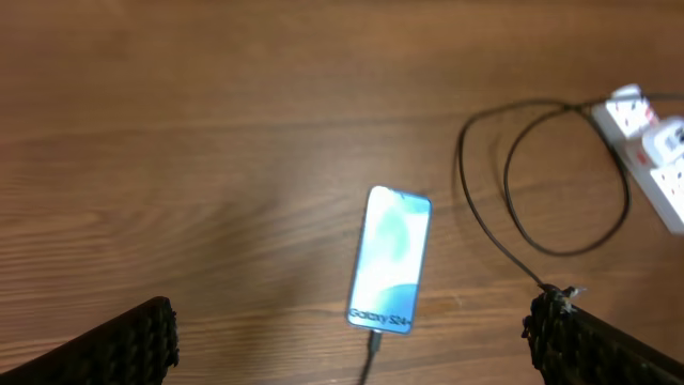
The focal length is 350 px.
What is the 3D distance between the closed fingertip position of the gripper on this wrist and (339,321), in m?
0.314

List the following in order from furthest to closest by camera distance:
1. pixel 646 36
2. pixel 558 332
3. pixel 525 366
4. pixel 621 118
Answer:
pixel 646 36 > pixel 621 118 > pixel 525 366 > pixel 558 332

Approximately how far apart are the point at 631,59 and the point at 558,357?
1.942 ft

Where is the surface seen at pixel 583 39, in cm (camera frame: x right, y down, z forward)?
(33.9, -21.8, 48.6)

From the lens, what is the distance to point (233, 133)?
397 mm

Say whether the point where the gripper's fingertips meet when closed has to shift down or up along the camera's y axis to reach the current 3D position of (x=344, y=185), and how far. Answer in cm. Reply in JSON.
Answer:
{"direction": "up", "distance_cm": 4.3}

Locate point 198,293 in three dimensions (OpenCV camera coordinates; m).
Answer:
(-0.155, 0.107, 0.370)

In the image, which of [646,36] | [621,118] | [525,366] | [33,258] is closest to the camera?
[33,258]

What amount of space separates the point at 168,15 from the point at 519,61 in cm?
44.8

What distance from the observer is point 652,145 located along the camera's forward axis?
41.8cm

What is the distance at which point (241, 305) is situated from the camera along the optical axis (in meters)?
0.375

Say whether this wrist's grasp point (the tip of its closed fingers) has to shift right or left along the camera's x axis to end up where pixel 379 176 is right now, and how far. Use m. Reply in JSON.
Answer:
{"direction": "right", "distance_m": 0.045}

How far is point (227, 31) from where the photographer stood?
41.0 centimetres

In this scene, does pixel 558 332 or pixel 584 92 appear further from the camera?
pixel 584 92

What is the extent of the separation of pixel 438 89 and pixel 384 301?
0.270 metres

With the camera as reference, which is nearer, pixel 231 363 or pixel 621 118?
pixel 231 363

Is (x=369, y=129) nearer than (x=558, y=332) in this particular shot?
No

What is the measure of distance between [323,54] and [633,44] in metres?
0.453

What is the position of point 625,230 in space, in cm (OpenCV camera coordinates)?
(37.8, 5.0, 46.0)

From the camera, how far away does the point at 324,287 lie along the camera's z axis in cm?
39.1

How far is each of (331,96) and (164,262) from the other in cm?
26.5

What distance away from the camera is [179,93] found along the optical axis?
393 millimetres

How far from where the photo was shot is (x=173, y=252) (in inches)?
14.61

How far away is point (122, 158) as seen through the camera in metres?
0.375

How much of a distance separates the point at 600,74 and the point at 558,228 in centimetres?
23.1

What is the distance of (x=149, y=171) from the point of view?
378 millimetres

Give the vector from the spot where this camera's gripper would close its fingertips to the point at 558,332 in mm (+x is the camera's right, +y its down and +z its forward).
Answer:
(56, 2, -7)
